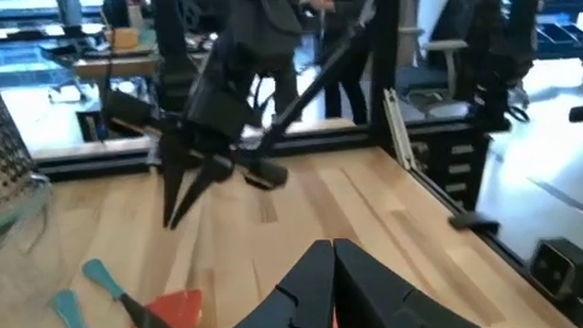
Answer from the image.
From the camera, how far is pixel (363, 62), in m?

approximately 0.711 m

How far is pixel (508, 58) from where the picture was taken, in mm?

approximately 720 mm

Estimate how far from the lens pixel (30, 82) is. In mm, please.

approximately 3639 mm

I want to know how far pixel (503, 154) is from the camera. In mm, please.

approximately 2642 mm

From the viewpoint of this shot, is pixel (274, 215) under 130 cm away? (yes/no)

yes

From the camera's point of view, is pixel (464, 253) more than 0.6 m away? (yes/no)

no

